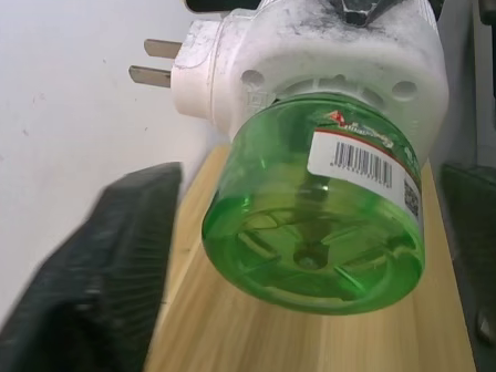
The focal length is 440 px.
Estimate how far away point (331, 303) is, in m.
0.099
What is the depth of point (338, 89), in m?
0.103
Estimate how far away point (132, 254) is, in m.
0.068
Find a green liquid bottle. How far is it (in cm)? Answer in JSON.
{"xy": [312, 225], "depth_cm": 8.4}
